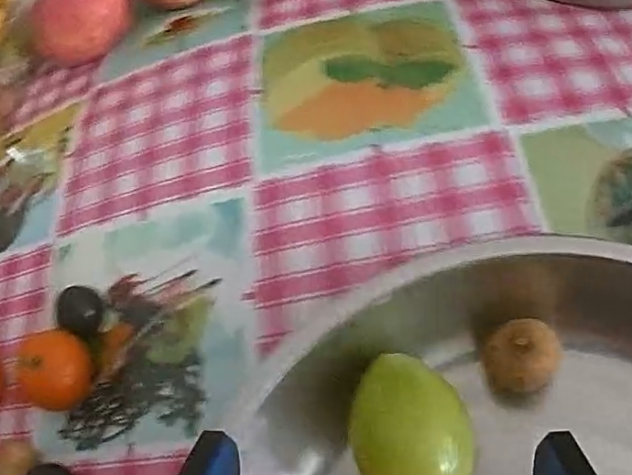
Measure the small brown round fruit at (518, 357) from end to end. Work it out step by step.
Actual size ≈ 2.7 cm
Opposite edges: (486, 371), (559, 342)
Apparent size = √((559 - 486)² + (371 - 342)²) = 79 px
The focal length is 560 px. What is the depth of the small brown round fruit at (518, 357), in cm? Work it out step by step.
Distance from the camera = focal length × actual size / apparent size = 560 × 2.7 / 79 = 19.1 cm
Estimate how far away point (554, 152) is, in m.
0.243
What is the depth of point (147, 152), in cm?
28.9
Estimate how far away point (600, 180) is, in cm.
23.2
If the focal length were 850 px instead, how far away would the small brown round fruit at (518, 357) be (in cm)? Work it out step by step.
Distance from the camera = focal length × actual size / apparent size = 850 × 2.7 / 79 = 29.1 cm
